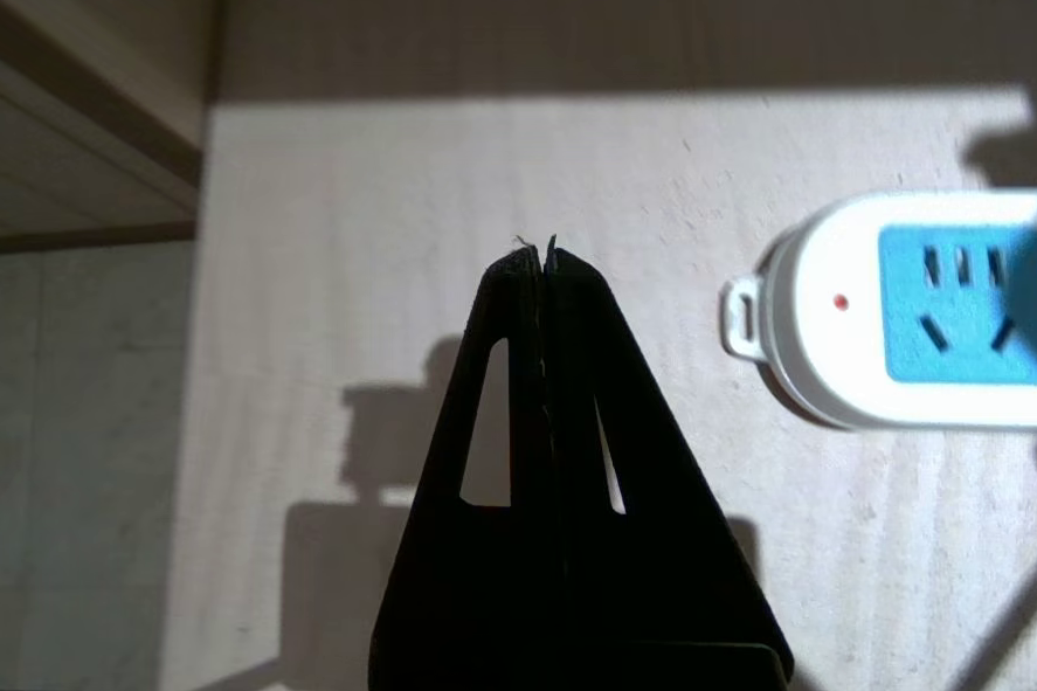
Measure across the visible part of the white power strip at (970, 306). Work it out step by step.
Actual size ≈ 5.5 cm
Edges: (968, 430), (972, 190)
Size in the image = √((972 - 968)² + (430 - 190)²) = 240 px
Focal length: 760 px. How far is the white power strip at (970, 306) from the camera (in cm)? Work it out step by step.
Depth = focal length · actual size / size in the image = 760 · 5.5 / 240 = 17.4 cm
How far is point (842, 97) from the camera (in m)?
0.203
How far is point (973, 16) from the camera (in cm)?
20.3
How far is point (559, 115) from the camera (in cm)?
21.2
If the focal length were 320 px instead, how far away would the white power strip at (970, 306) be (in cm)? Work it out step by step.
Depth = focal length · actual size / size in the image = 320 · 5.5 / 240 = 7.3 cm
